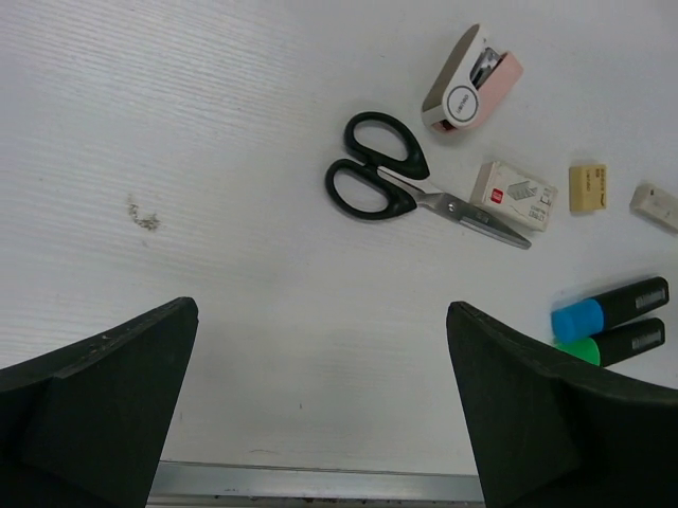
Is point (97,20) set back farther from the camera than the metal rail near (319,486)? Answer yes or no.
No.

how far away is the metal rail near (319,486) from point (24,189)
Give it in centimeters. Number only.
24.7

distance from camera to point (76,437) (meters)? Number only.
0.081

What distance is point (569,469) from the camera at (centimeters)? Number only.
7.2

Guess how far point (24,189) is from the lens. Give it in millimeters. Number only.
210

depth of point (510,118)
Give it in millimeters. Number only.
280

